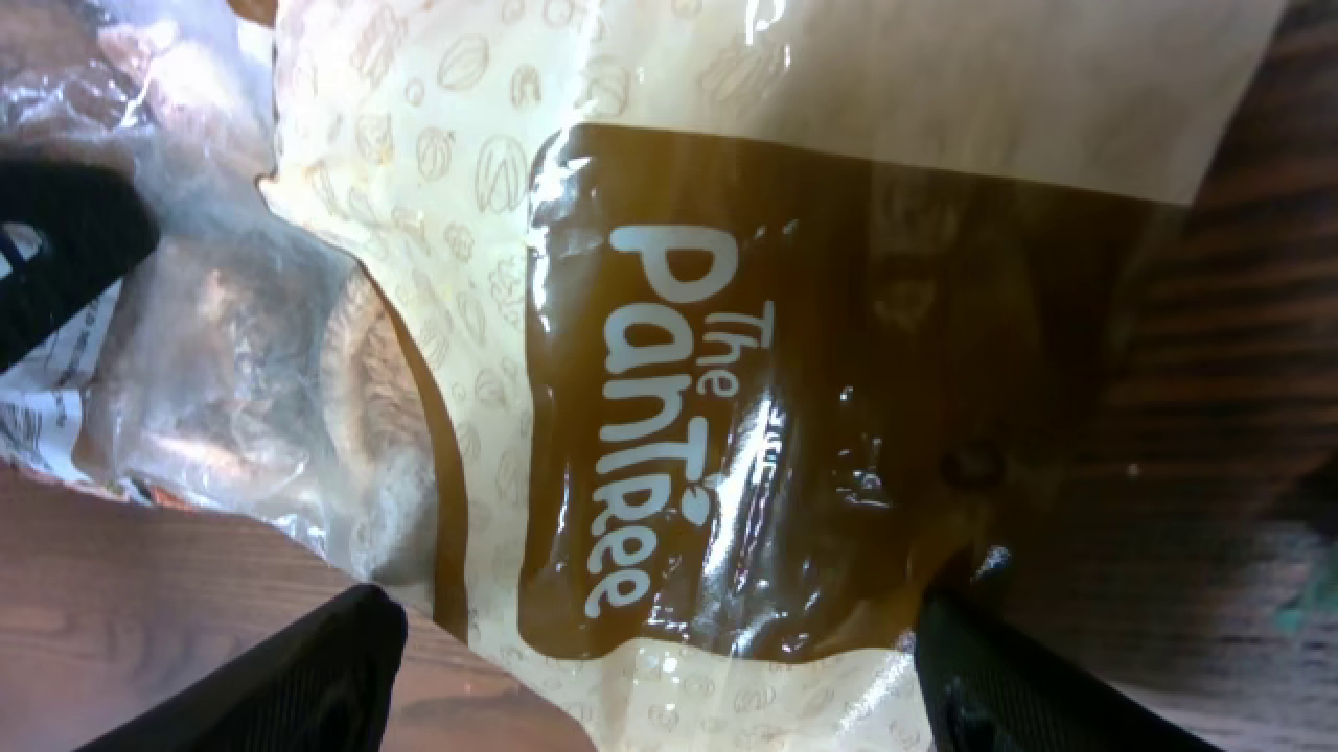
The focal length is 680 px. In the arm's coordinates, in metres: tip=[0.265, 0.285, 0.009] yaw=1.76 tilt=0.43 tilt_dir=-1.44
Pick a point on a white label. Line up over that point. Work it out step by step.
White label: pixel (44, 383)
Going straight down, the gripper lands at: (681, 590)
Error right in the image ≈ -0.132 m
Error up in the image ≈ 0.015 m
Image right, in the arm's axes = (cos(yaw), sin(yaw)) = (cos(1.76), sin(1.76)) = (-0.188, 0.982)
Image up, in the arm's axes = (-sin(yaw), cos(yaw)) = (-0.982, -0.188)
Move = error right · image right + error up · image up = -0.132 · (-0.188, 0.982) + 0.015 · (-0.982, -0.188) = (0.010, -0.132) m
New position = tip + move = (0.265, 0.285) + (0.010, -0.132) = (0.275, 0.153) m
Distance to move = √(0.010² + (-0.132)²) = 0.132 m
Lined up already (within 0.02 m)? 0.132 ≥ 0.02, so no
